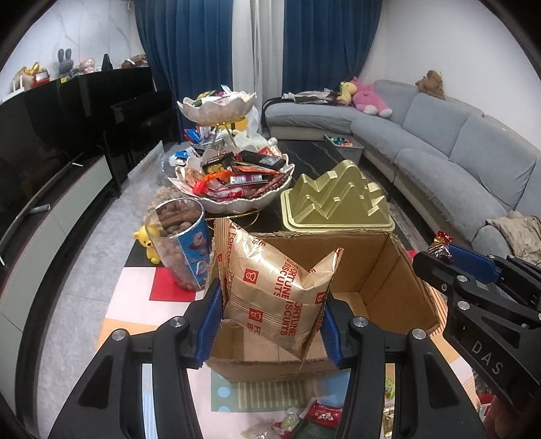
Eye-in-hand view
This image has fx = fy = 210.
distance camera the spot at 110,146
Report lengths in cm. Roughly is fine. About 120 cm.
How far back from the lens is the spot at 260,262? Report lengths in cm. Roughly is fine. Approximately 9 cm.
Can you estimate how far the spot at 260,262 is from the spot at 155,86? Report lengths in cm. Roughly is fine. About 290 cm.
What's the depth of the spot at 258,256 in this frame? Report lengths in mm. Around 94 mm.
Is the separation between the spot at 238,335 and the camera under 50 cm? Yes.
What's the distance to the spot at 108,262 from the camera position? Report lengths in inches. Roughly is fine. 35 in.
